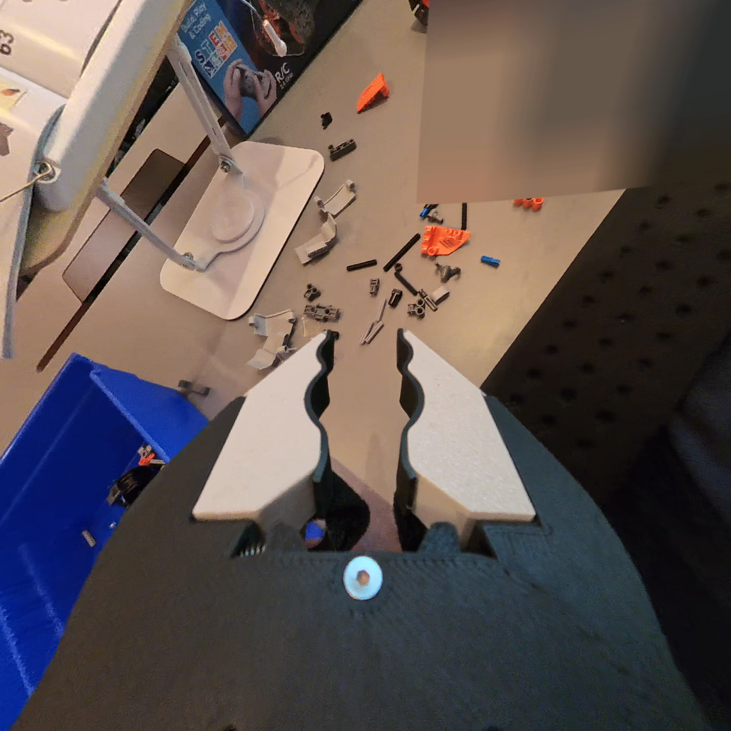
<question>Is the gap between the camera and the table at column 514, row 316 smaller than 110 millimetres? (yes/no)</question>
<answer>No.</answer>
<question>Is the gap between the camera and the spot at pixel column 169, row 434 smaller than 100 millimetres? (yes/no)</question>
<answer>No.</answer>
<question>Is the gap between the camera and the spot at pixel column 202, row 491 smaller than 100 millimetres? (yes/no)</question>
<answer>Yes.</answer>
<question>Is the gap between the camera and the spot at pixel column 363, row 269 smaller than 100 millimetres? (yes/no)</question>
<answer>No.</answer>
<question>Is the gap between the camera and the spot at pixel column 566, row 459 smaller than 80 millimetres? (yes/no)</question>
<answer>No.</answer>
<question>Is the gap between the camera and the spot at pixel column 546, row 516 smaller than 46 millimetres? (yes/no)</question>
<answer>No.</answer>
